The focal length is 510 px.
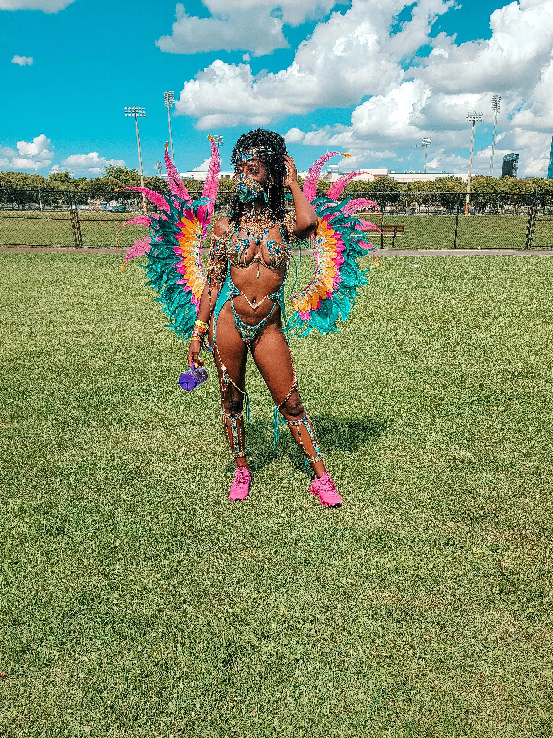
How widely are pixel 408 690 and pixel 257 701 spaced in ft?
2.17

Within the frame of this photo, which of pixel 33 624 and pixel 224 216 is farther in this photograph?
pixel 224 216

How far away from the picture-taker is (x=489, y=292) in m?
11.0

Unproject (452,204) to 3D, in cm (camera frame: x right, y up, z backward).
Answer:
(1992, 1862, -5734)

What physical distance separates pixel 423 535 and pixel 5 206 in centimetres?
6961

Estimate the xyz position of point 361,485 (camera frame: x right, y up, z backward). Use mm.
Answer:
(657, -895, -3896)

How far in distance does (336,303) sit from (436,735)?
8.77 feet

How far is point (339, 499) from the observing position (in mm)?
3609

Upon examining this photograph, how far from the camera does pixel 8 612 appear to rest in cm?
265

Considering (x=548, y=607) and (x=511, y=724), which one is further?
(x=548, y=607)

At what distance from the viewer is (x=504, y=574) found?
9.58ft

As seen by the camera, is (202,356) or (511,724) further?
(202,356)

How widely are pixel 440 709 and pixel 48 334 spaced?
7703 mm

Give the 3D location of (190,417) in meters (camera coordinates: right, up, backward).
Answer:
(-0.88, -0.50, -5.20)

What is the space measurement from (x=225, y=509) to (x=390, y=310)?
6.93 m

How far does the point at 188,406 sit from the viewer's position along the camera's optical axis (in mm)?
5496

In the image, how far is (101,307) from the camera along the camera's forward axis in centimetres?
1016

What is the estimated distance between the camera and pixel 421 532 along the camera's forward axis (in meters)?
3.31

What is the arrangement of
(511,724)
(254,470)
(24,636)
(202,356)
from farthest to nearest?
1. (202,356)
2. (254,470)
3. (24,636)
4. (511,724)

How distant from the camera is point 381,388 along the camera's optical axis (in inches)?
234

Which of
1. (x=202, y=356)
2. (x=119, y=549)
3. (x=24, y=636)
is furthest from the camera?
(x=202, y=356)

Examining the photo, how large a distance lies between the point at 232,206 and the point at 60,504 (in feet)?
7.93

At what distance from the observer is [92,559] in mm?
3061
